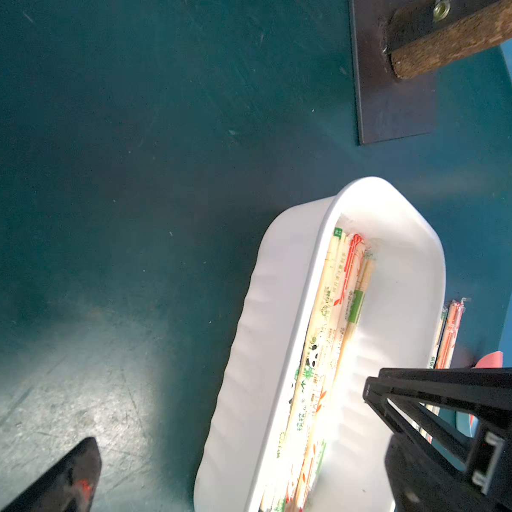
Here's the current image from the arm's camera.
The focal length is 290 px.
Operator: how far in front of the tool tip is the shallow white plastic tray at <369, 208>, along the approach
Robot: The fingertips would draw even with the shallow white plastic tray at <369, 208> after a forward move of 12.0 centimetres.
Operator: how far in front of the tool tip is the metal plate at <395, 103>, along the approach
Robot: The fingertips would draw even with the metal plate at <395, 103> after a forward move of 23.4 centimetres.
Operator: Vertically, in the gripper's view, how far is the shallow white plastic tray at <369, 208> from the jaws' center line?
Robot: In the eye-in-hand camera, the up/down gap between the gripper's aim and the shallow white plastic tray at <369, 208> is 3.6 centimetres up.
Operator: Vertically, in the gripper's view, how far is the metal plate at <395, 103> from the jaws' center line?
Robot: From the hand camera's perspective, the metal plate at <395, 103> is offset from the gripper centerline by 9.5 centimetres up.
Operator: Left or right: where is the shallow white plastic tray at <369, 208> relative to the jaws?
Robot: To bring the tool in line with the shallow white plastic tray at <369, 208>, nudge it right.
